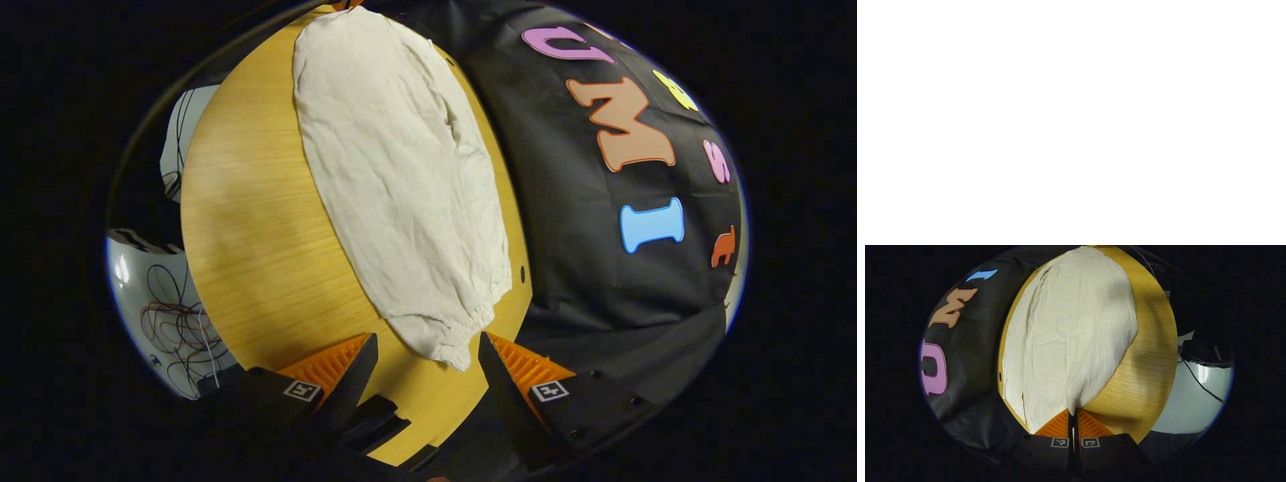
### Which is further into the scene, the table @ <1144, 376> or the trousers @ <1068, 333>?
the trousers

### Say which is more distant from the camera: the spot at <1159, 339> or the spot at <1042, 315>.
the spot at <1042, 315>

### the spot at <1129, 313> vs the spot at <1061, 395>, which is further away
the spot at <1061, 395>

